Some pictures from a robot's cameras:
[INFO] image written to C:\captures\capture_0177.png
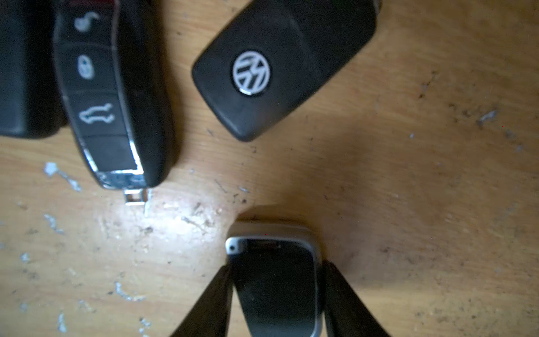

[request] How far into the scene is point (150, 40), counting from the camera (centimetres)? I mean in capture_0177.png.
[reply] 6.6 cm
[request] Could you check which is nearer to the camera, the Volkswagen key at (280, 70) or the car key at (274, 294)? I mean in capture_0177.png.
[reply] the Volkswagen key
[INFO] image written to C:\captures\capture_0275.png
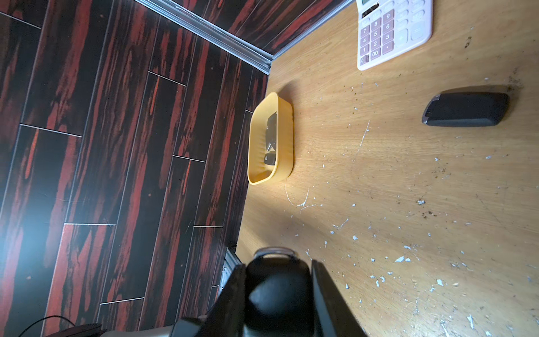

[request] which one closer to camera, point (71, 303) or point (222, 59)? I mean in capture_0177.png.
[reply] point (222, 59)
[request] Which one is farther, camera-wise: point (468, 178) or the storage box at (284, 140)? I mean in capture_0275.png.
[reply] the storage box at (284, 140)
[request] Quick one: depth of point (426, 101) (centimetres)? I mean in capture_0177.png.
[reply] 8.1 cm
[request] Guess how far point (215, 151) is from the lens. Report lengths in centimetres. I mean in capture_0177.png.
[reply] 8.2 cm
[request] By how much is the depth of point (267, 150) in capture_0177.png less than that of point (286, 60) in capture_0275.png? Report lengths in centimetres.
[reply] 55.4 cm
